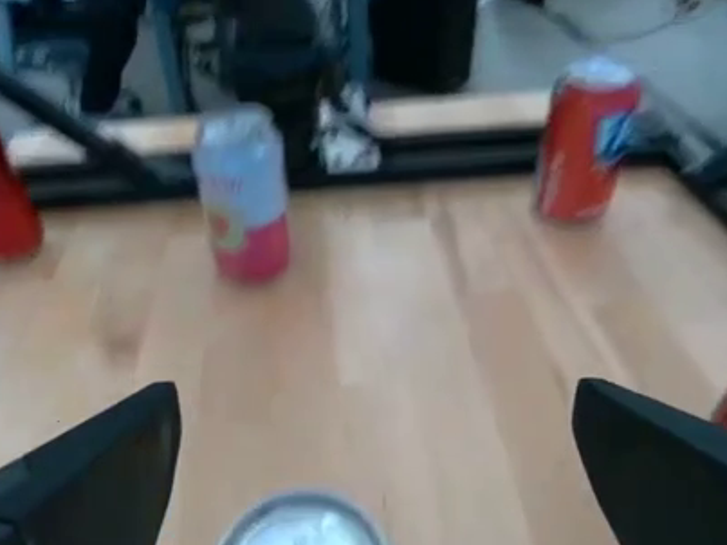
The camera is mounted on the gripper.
Which direction, right or left, must x grow across the image so that the red can located at (598, 85) gets a larger x than the Spindrift can located at (237, 157)?
right

Seen from the camera, would moving leftward make the gripper's sideways miss of the Spindrift can located at (237, 157) worse?
no

If the robot was trying to centre the red can located at (598, 85), did its aim overshoot to the left?
yes

